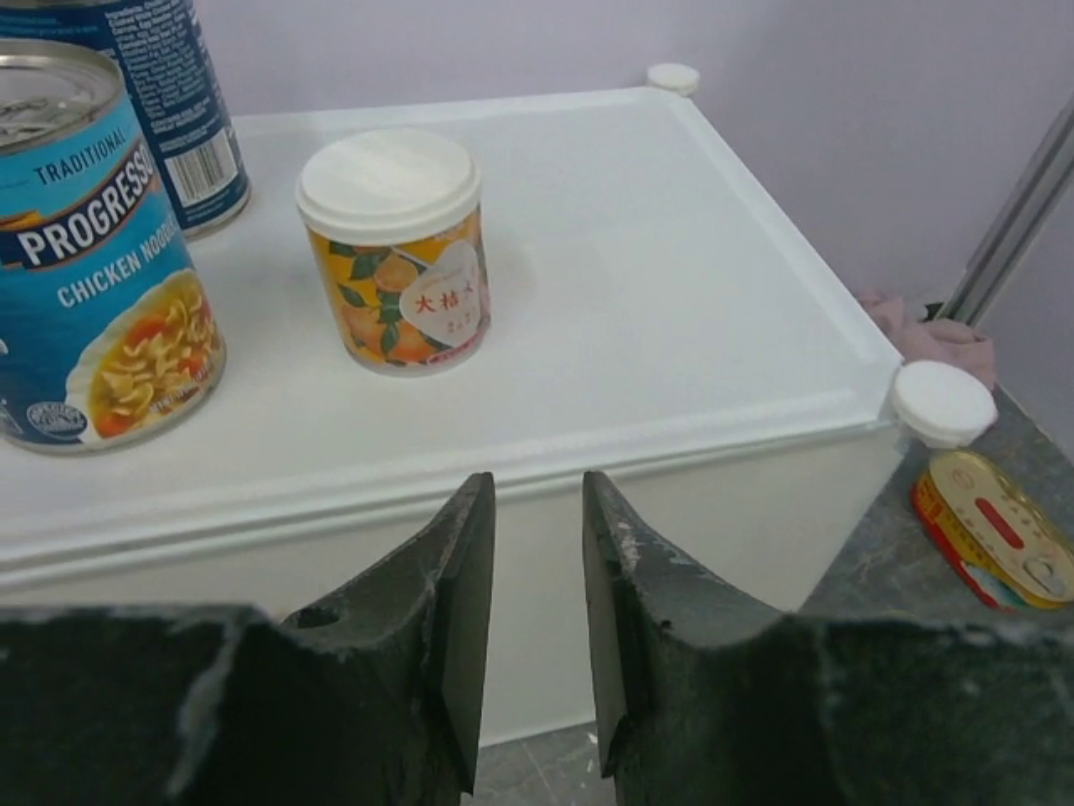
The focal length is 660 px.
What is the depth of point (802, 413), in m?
0.246
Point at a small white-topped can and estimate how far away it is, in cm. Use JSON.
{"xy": [390, 197], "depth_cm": 22.1}
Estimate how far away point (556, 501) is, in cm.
23.7
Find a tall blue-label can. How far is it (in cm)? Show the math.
Location: (109, 336)
Endpoints: (112, 61), (112, 445)
Size in pixels = 445 - 61 = 384 px
Physical size ≈ 12.8 cm
Distance = focal length * physical size / size in pixels = 660 * 12.8 / 384 = 22.0 cm
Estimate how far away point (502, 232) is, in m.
0.333
